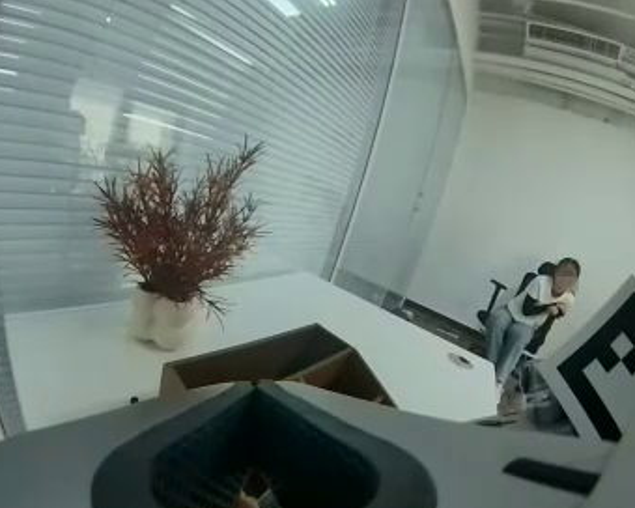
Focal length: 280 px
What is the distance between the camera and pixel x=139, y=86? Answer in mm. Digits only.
321
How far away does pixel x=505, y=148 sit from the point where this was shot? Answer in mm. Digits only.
2551
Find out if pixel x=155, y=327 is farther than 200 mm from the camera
yes
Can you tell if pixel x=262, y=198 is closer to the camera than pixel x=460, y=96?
yes
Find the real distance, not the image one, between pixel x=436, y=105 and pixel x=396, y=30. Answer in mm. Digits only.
800
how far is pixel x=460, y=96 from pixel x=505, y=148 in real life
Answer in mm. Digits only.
771
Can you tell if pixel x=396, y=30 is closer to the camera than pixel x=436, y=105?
yes
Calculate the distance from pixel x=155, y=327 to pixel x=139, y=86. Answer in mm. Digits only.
355
